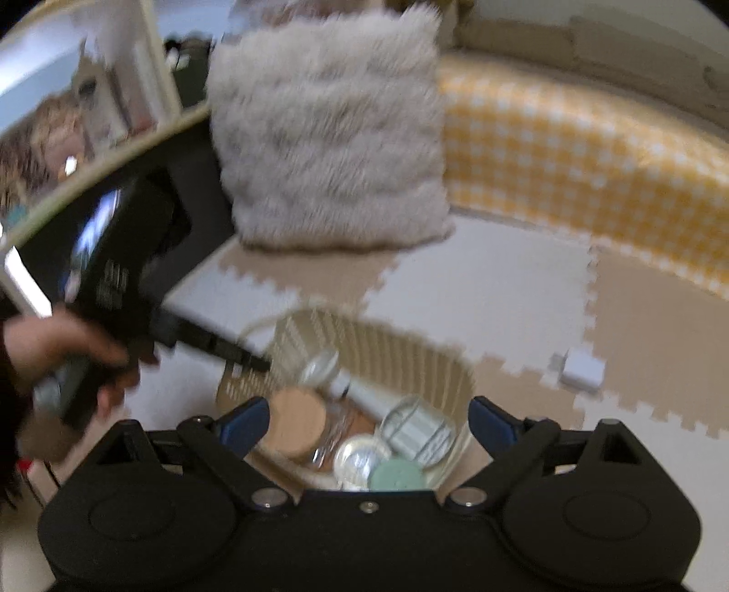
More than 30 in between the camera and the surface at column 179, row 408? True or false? False
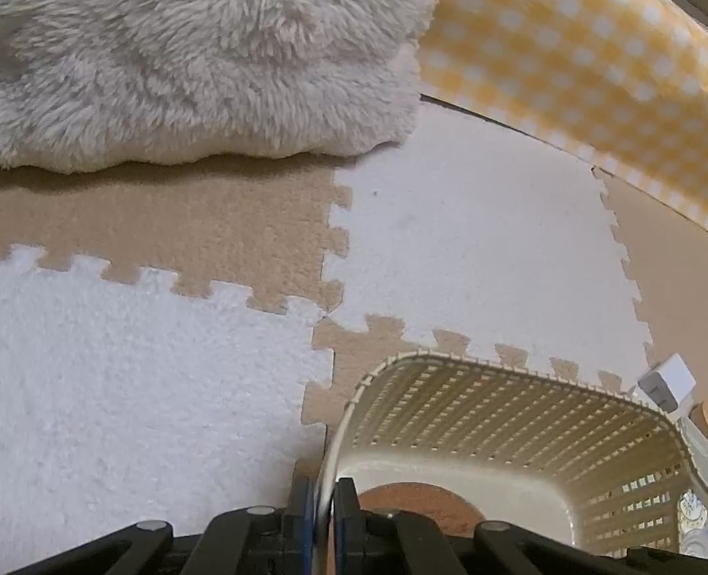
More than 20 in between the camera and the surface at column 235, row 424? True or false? False
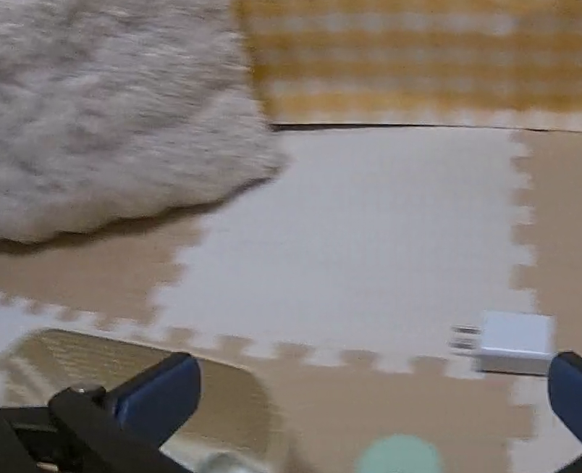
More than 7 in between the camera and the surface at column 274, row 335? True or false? True
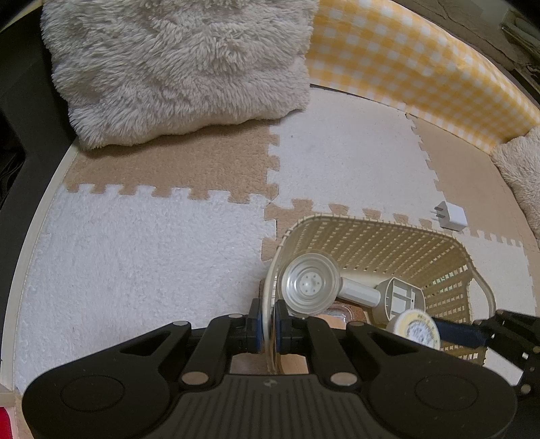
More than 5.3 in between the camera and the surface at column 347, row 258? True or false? True
